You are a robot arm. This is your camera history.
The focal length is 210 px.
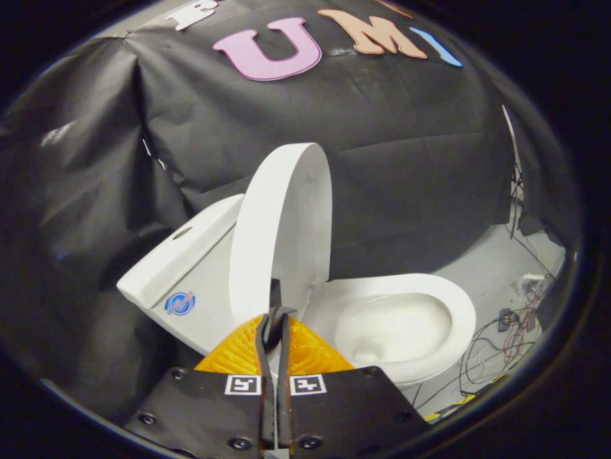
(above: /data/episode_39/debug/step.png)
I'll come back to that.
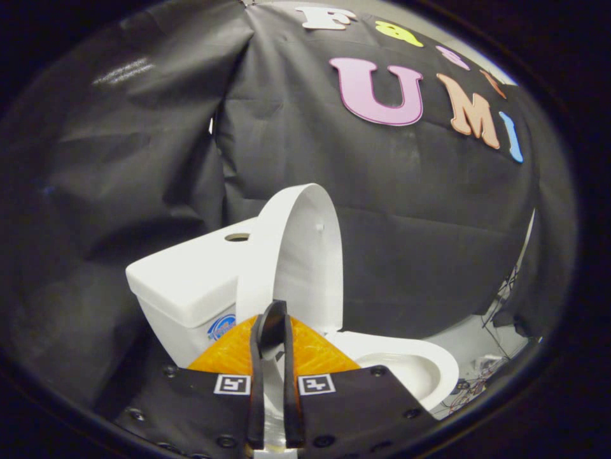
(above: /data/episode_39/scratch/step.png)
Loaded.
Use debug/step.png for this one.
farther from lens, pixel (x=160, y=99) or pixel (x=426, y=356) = pixel (x=160, y=99)
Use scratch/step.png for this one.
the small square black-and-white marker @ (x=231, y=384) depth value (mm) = 55
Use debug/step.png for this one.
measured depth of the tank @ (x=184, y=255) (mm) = 272
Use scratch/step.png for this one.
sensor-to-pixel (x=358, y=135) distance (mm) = 575
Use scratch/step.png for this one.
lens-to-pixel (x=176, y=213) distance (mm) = 426
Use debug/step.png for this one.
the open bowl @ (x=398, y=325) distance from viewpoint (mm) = 430
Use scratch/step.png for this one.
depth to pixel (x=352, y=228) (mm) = 683
